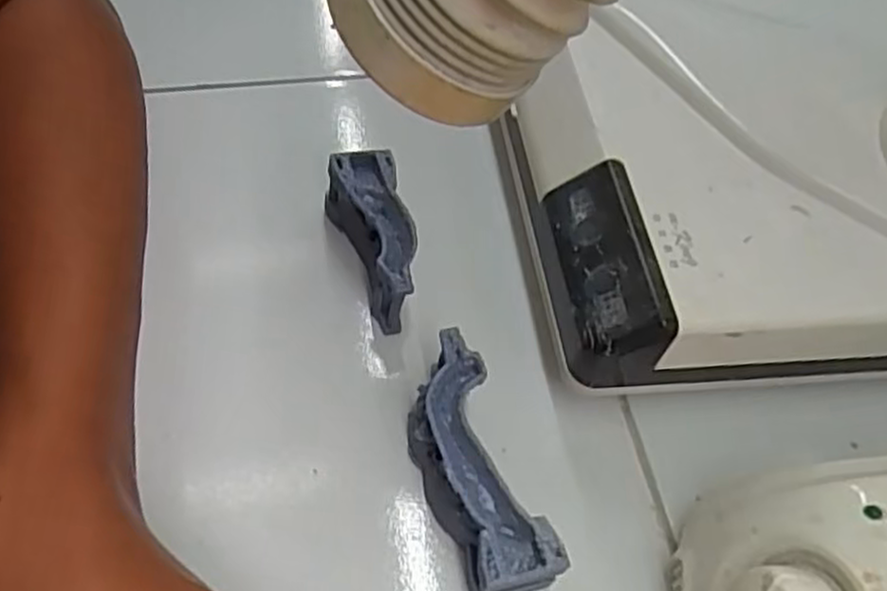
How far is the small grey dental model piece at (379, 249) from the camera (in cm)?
31.9
